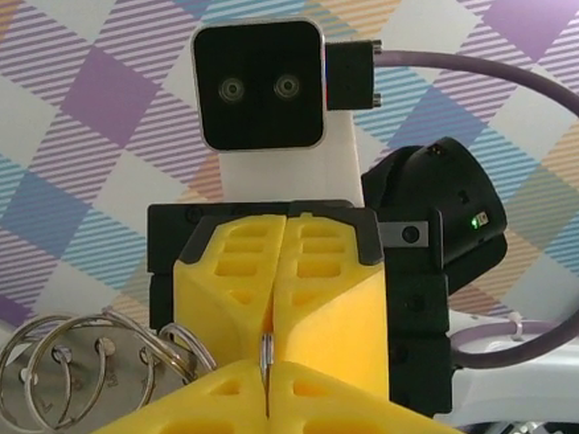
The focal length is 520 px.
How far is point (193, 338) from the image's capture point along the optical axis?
0.113m

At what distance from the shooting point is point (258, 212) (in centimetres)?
17.2

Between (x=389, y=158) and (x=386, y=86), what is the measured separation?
36.0 cm

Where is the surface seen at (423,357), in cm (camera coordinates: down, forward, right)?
(4.5, 17.2, 4.3)

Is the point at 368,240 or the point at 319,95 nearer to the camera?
the point at 368,240

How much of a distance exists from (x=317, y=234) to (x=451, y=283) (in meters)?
0.154

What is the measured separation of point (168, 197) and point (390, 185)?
1.424ft

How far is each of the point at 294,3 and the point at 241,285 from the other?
0.515m

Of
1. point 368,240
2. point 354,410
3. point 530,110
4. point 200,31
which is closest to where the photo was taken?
point 354,410

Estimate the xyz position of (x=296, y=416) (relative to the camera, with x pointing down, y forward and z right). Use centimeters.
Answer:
(2.7, 7.2, 0.1)

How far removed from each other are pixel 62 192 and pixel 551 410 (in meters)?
0.553

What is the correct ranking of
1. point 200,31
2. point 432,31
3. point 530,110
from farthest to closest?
1. point 530,110
2. point 432,31
3. point 200,31

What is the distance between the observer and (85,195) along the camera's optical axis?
632 millimetres

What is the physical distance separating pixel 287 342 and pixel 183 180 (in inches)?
22.02

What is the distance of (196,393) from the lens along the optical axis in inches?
3.07

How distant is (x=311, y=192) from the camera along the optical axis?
0.618 feet

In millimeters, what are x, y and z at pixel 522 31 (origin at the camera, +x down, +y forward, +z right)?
(-211, 590, 265)

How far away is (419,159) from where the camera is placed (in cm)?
25.8

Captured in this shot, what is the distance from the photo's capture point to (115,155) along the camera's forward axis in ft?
2.021

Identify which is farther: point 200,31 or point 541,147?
point 541,147

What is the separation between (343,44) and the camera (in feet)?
0.552

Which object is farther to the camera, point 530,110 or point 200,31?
point 530,110

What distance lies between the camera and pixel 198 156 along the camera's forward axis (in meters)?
0.624
